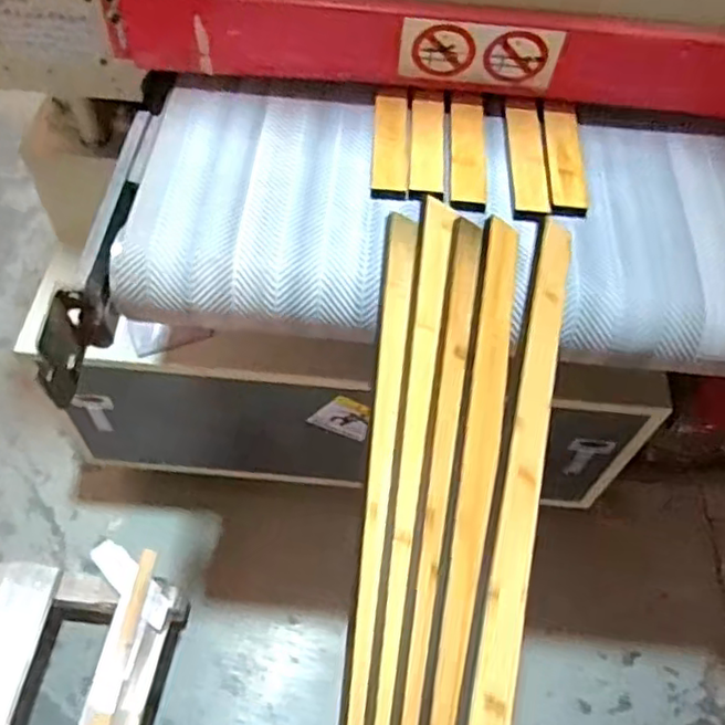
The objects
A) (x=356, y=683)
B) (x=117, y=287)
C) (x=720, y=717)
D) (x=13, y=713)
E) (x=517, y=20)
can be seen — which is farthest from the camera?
(x=720, y=717)

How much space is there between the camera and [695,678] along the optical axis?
4.543 ft

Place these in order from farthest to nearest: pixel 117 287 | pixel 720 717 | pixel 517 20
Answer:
pixel 720 717
pixel 517 20
pixel 117 287

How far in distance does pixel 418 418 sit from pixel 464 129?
1.386 feet

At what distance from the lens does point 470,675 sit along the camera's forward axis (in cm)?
49.4

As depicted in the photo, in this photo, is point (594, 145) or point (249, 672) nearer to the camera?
point (594, 145)

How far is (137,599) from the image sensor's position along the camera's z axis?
1277 millimetres

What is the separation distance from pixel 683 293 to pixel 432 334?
307 millimetres

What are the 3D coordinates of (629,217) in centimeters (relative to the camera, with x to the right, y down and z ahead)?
(31.3, -17.0, 82.3)

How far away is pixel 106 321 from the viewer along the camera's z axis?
30.28 inches

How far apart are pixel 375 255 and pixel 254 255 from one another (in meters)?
0.129

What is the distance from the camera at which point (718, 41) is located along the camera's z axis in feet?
2.904

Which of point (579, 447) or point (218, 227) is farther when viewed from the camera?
point (579, 447)

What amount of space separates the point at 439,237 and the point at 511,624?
0.390 m

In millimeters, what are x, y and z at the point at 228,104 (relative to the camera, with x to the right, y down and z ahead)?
(-169, -324, 875)

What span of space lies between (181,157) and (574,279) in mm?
469

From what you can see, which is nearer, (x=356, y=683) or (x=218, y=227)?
(x=356, y=683)

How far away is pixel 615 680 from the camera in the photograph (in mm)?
1375

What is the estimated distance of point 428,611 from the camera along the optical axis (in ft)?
1.706

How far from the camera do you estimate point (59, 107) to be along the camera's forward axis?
105.6 centimetres

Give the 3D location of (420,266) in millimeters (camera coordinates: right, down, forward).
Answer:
(59, -97, 708)

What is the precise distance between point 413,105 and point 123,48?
14.65 inches

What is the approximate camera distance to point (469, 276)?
27.66 inches
